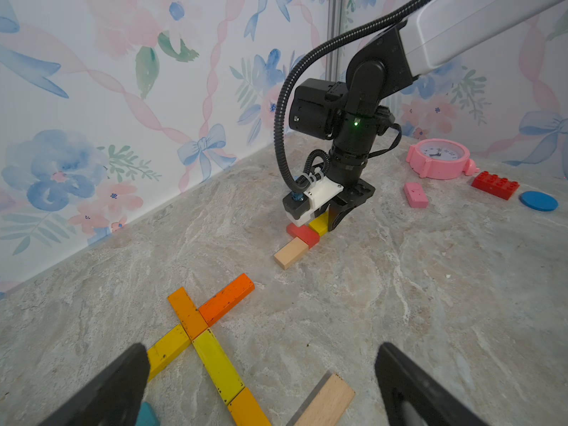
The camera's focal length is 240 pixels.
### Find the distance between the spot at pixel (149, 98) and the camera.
481 millimetres

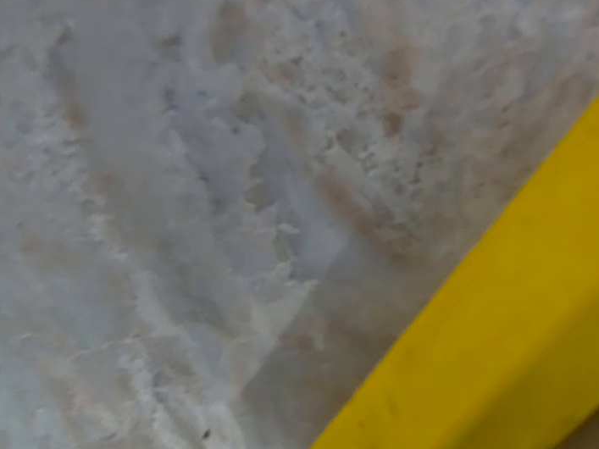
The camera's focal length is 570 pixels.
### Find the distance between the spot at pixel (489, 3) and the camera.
74 millimetres

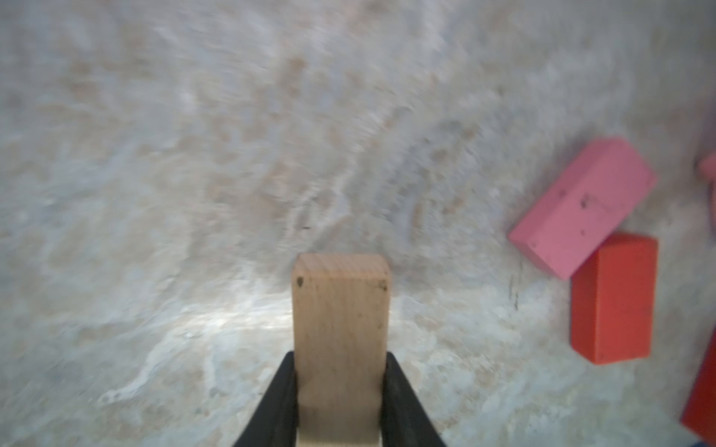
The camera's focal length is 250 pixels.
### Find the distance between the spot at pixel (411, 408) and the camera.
66 millimetres

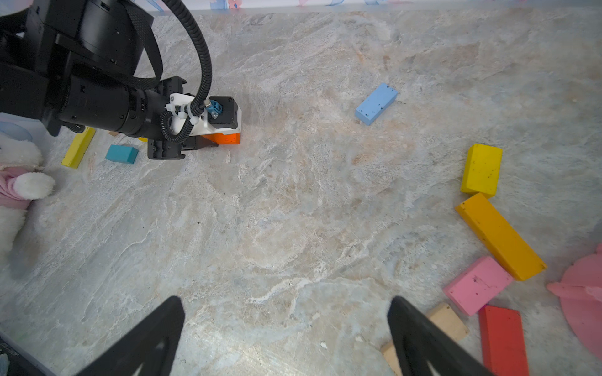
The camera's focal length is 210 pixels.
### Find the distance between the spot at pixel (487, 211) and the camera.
252 millimetres

